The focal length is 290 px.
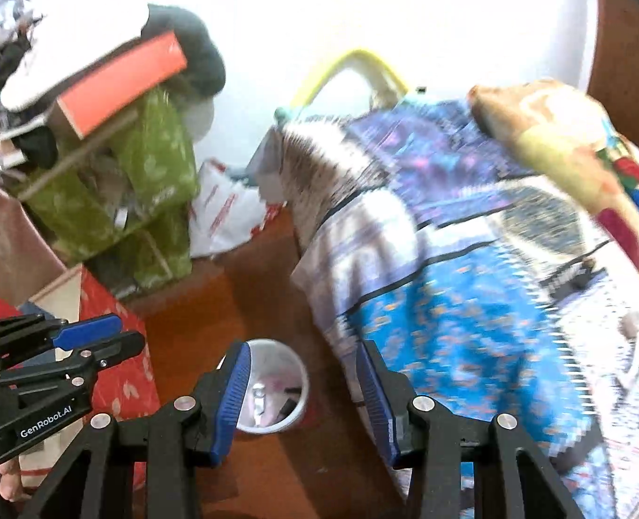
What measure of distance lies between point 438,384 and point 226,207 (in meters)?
0.793

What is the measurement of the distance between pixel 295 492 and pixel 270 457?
10.5cm

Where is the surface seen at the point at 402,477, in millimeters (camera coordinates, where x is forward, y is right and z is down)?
(255, 102, 249)

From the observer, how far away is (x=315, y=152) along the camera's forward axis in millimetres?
393

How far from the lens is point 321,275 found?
377mm

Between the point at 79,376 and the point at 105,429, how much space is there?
0.250 feet

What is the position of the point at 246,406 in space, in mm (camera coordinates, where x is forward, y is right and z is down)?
(602, -168, 343)

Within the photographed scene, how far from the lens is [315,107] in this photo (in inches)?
41.26

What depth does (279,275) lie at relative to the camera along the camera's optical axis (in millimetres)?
884

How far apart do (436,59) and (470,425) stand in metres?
1.487

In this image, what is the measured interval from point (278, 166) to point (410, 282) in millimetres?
362

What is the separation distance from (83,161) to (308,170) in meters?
0.476

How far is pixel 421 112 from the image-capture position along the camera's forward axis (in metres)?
0.522

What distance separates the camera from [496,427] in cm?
6.2

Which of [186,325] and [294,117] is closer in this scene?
[186,325]

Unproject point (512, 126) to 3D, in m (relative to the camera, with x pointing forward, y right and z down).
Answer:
(0.485, 0.428, -0.297)

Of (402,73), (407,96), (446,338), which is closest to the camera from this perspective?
(446,338)

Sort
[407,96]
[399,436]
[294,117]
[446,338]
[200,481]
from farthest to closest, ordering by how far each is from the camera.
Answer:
1. [294,117]
2. [407,96]
3. [200,481]
4. [446,338]
5. [399,436]

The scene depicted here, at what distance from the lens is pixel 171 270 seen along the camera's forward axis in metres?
0.855

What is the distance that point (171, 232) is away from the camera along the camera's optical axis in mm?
800

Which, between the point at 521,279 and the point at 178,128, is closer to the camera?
the point at 521,279

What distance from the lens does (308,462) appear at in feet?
1.789

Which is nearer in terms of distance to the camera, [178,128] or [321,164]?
[321,164]
